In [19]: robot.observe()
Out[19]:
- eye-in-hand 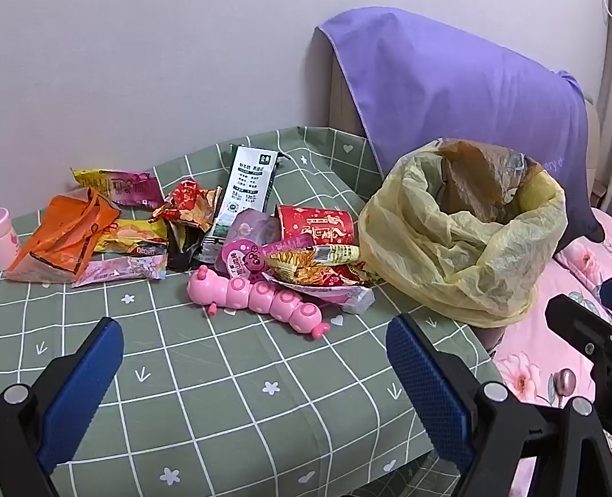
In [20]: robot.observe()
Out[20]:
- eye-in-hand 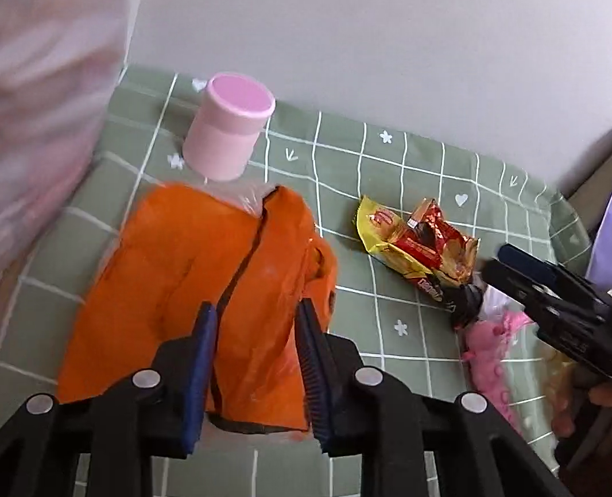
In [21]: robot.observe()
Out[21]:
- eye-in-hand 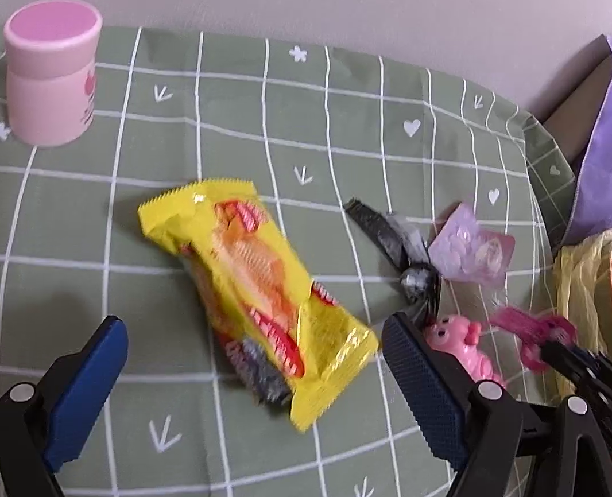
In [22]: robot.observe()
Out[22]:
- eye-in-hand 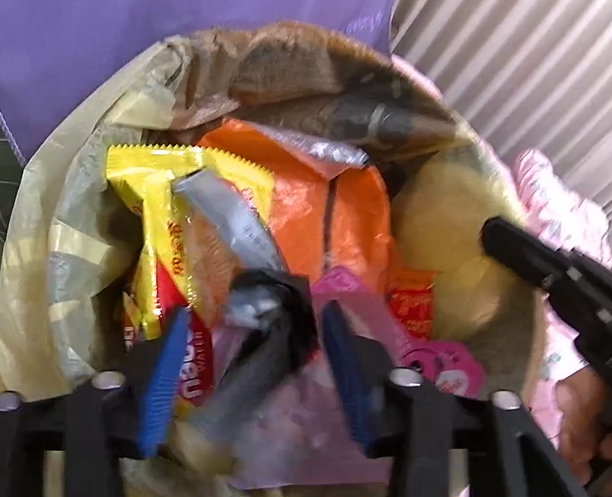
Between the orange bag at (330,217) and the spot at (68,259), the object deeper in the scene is the orange bag at (330,217).
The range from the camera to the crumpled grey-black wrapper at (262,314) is 11 centimeters.
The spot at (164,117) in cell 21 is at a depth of 21 centimeters.
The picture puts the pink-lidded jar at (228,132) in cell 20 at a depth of 24 centimeters.
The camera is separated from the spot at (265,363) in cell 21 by 15 centimeters.
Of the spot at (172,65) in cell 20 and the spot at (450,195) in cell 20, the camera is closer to the spot at (172,65) in cell 20.
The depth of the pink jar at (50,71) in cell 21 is 11 centimeters.
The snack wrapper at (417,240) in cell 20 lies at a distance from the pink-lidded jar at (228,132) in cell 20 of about 19 centimeters.
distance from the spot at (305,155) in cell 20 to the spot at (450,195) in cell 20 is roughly 17 centimeters
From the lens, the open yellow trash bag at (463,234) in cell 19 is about 33 centimeters away.
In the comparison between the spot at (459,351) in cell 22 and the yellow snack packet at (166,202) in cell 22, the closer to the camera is the yellow snack packet at (166,202) in cell 22.
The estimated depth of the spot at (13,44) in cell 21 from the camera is 10 centimeters.
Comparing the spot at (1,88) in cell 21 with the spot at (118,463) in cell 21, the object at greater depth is the spot at (1,88) in cell 21.
